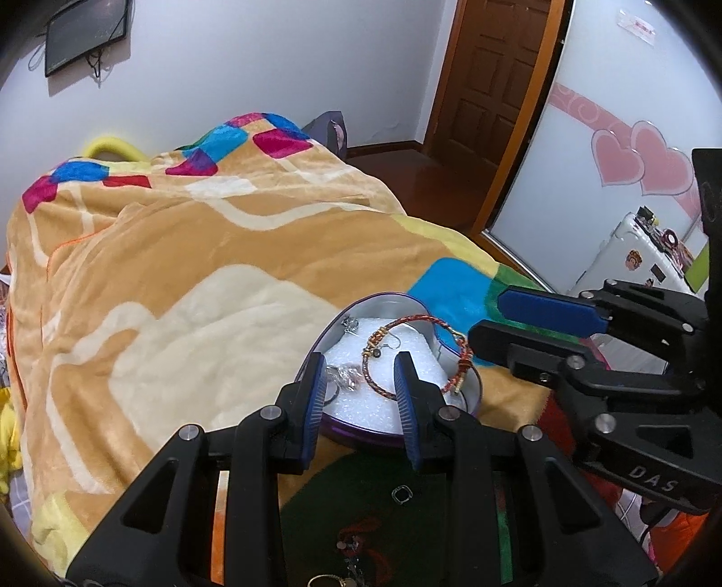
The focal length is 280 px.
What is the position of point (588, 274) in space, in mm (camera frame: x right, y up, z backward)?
(655, 48, -604)

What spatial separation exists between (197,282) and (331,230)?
5.22 inches

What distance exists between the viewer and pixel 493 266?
26.6 centimetres

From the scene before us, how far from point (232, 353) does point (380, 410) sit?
0.106m

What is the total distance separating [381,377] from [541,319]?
94 millimetres

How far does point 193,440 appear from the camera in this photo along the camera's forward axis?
6.0 centimetres

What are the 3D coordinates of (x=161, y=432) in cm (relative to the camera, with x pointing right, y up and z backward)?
(-12.6, -8.9, -12.3)

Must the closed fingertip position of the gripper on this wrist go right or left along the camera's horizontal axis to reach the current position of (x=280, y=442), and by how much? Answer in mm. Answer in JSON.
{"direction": "left", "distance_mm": 23}

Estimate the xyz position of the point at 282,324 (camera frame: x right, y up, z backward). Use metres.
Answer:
(-0.057, -0.024, -0.190)

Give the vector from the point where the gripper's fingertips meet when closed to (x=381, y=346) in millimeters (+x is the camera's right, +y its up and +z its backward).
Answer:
(12, 0, -40)

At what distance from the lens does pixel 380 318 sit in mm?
185

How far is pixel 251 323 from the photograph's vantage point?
0.615 feet

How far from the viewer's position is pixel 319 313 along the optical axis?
19.9 cm

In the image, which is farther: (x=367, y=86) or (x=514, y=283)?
(x=367, y=86)

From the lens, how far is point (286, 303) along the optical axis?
0.662 feet

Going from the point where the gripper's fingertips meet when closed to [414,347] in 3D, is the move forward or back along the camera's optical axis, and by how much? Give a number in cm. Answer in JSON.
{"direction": "forward", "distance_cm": 3.9}

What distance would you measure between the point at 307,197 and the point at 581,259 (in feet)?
3.388

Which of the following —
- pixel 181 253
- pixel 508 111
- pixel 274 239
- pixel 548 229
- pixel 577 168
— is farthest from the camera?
pixel 508 111

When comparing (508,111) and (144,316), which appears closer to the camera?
(144,316)

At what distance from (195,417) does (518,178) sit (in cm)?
121.3

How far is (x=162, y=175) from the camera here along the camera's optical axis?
1.419 ft

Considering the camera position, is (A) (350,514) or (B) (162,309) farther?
(B) (162,309)

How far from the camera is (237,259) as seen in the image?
214 millimetres

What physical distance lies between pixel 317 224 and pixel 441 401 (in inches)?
8.47

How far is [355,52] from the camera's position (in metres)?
1.125

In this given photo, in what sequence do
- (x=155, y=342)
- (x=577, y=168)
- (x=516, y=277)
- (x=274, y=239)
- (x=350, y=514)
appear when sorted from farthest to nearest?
(x=577, y=168) → (x=516, y=277) → (x=274, y=239) → (x=155, y=342) → (x=350, y=514)

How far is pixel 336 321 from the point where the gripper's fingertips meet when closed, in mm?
43
